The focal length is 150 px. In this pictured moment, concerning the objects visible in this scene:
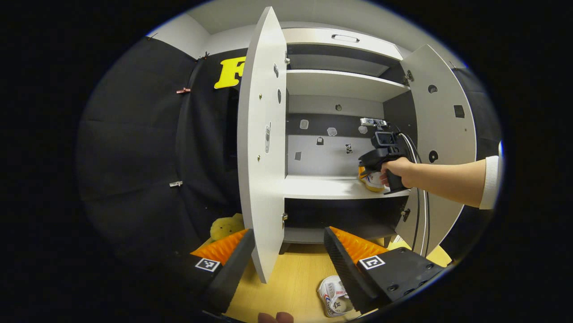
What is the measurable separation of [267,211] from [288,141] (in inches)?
18.47

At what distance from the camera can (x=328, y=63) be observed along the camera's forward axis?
0.52m

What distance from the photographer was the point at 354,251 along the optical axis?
0.09 m

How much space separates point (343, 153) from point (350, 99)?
1.016 ft

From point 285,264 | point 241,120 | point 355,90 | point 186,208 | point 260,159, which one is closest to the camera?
point 241,120

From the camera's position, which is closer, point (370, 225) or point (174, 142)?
point (370, 225)

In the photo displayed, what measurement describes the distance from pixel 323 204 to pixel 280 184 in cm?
40.5

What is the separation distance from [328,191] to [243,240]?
14.75 inches

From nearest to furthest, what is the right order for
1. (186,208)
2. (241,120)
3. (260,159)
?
(241,120)
(260,159)
(186,208)

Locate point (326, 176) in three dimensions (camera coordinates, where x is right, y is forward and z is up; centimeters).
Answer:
(18.3, 64.2, -7.0)

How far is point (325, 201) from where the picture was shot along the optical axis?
0.67m

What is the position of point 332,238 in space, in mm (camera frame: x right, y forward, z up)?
(44, 114, -82)

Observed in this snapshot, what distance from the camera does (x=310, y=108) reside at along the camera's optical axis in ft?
2.06

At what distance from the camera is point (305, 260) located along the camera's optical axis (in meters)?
0.45

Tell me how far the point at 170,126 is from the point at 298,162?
2.801ft

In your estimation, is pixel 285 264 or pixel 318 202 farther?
pixel 318 202

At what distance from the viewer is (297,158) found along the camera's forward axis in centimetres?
67.6

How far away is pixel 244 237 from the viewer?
0.12 metres

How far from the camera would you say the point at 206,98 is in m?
0.77

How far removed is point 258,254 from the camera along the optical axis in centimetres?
19.9

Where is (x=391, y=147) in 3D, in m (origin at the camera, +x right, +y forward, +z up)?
(0.252, 0.276, 0.043)

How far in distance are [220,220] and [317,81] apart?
2.554 ft
